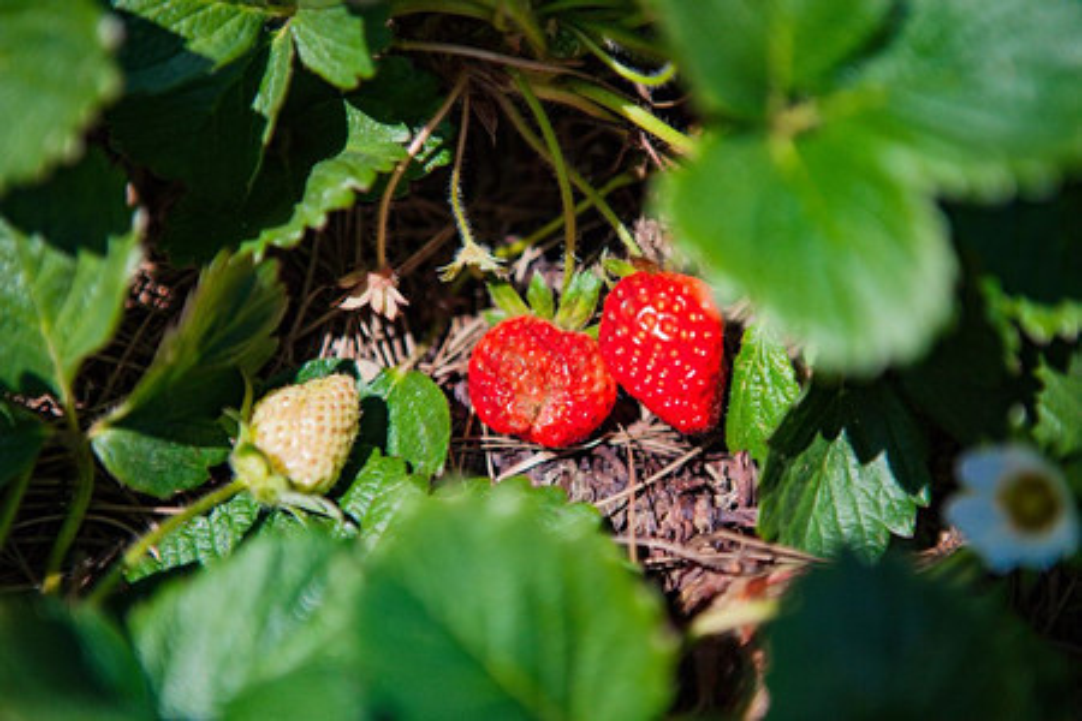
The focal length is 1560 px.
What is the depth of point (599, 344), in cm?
29.7
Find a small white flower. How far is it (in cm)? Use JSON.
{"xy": [1013, 508], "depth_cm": 24.2}
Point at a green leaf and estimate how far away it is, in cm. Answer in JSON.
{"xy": [818, 243], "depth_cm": 21.7}
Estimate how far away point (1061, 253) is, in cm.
23.8
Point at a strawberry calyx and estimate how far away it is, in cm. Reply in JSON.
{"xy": [547, 304], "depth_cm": 30.3}
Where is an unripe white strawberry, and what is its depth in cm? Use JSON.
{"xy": [299, 436], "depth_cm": 26.8}
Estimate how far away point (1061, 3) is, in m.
0.221
